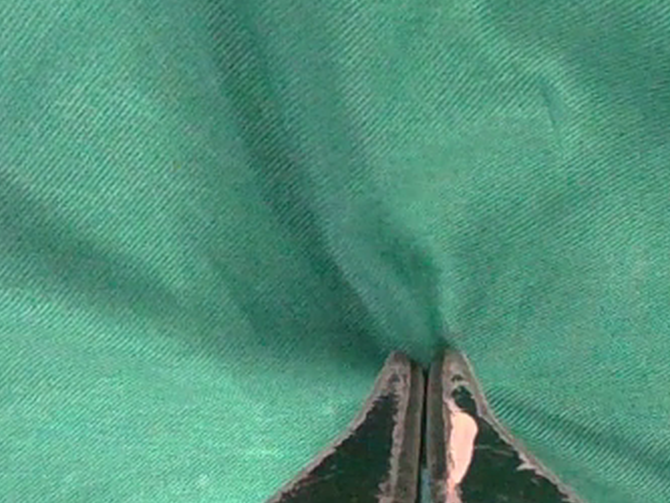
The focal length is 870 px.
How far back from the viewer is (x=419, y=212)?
132mm

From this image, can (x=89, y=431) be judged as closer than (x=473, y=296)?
No

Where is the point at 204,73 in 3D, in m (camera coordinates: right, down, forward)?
(-0.018, -0.026, 0.128)

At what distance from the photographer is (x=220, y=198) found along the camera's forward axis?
137 millimetres

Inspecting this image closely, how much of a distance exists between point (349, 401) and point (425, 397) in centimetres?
3.7

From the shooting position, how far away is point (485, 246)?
13.6 centimetres

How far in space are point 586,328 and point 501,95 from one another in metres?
0.043

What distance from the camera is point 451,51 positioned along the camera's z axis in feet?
0.401

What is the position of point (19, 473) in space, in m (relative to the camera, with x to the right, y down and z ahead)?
(-0.058, 0.041, 0.168)

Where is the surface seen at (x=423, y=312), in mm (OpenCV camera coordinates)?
(15, 10, 141)

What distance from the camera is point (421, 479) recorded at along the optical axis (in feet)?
0.303

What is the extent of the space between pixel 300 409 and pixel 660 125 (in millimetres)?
77

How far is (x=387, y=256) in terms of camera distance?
137 mm

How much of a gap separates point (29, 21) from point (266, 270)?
0.050m

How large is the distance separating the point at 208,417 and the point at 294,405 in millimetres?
16

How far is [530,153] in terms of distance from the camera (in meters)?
0.128

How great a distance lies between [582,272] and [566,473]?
0.134 feet

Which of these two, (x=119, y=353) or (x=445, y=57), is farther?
(x=119, y=353)

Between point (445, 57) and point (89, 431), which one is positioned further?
point (89, 431)

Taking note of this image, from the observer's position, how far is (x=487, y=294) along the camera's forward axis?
140 mm

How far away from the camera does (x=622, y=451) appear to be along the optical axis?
15.2 cm
